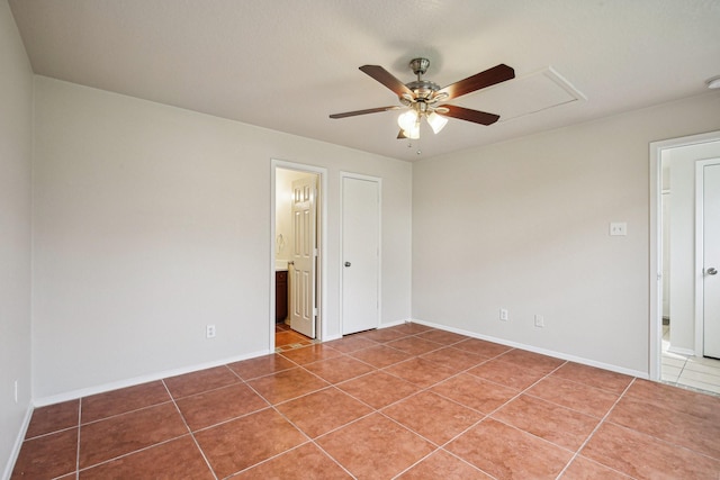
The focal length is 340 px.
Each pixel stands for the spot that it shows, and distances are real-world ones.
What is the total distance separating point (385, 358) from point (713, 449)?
7.93 ft

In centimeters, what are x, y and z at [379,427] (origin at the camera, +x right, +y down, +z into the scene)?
(13, 125, 224)

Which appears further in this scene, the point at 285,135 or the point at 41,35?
the point at 285,135

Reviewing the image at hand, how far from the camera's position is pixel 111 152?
2756 millimetres

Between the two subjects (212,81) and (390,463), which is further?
(212,81)

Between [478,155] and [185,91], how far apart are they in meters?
3.33

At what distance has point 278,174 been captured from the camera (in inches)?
213

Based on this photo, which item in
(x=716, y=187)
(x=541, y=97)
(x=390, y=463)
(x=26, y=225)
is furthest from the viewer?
(x=716, y=187)

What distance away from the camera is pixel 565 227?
3531 mm

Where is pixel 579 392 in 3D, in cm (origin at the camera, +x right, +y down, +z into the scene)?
(180, 125, 276)

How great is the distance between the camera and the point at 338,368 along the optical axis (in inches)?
129

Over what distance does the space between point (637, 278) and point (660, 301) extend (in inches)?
10.2

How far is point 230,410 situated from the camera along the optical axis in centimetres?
246

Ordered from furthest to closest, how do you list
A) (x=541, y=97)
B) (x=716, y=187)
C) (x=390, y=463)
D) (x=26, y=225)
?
1. (x=716, y=187)
2. (x=541, y=97)
3. (x=26, y=225)
4. (x=390, y=463)

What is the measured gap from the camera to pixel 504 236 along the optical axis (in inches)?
159

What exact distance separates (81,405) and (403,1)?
3.43 meters

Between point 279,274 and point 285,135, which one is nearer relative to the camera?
point 285,135

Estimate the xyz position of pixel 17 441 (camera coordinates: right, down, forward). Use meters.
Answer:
(-2.01, 1.18, 1.97)

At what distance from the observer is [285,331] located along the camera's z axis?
4.61 m

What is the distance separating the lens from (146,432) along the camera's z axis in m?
2.17

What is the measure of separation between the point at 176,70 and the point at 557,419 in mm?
3642

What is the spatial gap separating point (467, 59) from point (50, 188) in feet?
10.3

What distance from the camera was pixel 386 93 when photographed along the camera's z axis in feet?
8.80
